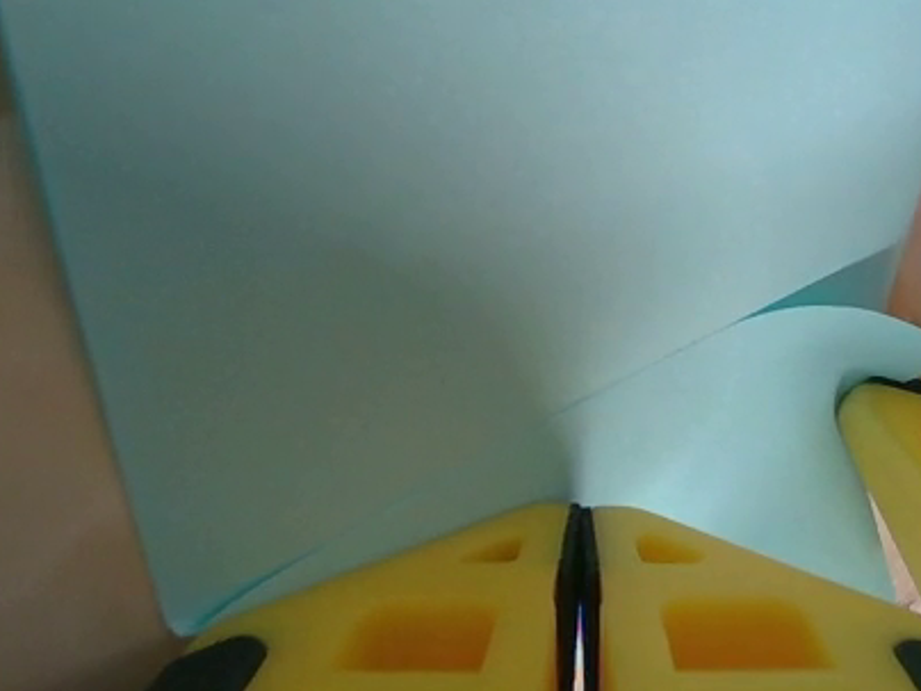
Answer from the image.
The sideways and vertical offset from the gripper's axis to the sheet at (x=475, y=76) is 0.8cm to the left and 5.3cm up.
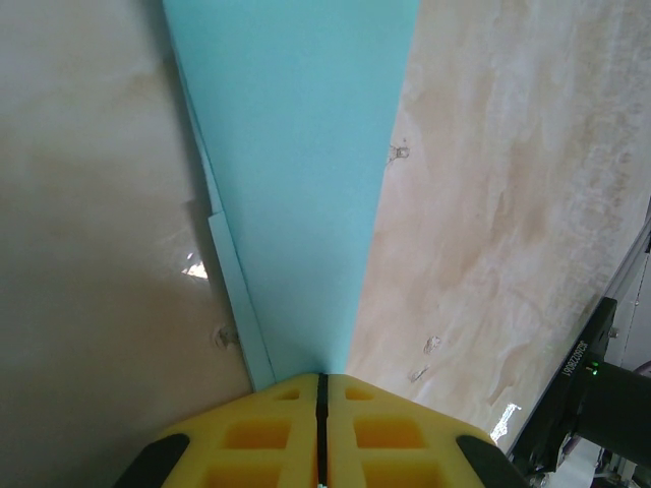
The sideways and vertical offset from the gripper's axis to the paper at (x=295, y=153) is 0.5cm to the left and 5.6cm up.
